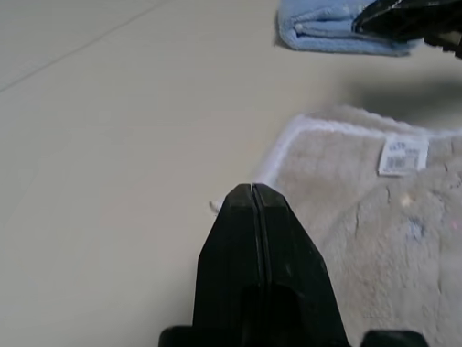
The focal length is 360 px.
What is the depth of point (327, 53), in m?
0.41
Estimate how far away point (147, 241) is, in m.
0.22
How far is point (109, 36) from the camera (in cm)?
45.2
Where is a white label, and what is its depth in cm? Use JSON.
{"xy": [403, 157], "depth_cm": 27.0}
